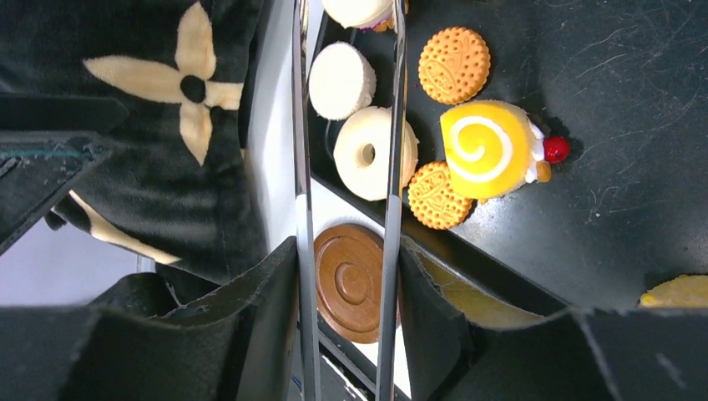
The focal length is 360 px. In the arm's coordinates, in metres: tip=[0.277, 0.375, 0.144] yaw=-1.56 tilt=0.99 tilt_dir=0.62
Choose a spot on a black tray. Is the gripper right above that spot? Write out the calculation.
Black tray: at (594, 234)
Where the gripper would land: (472, 207)
Gap right in the picture: about 0.070 m
Gap up in the picture: about -0.010 m
Picture right, in the arm's axes = (cos(yaw), sin(yaw)) = (cos(-1.56), sin(-1.56)) = (0.011, -1.000)
Picture up, in the arm's axes = (-sin(yaw), cos(yaw)) = (1.000, 0.011)
Move = gap right * picture right + gap up * picture up = 0.070 * (0.011, -1.000) + (-0.010) * (1.000, 0.011) = (-0.009, -0.070) m
Target = tip + move = (0.277, 0.375) + (-0.009, -0.070) = (0.268, 0.305) m
Distance to move = sqrt((-0.009)^2 + (-0.070)^2) = 0.071 m
Lined up (within 0.02 m)? 0.071 >= 0.02, so no
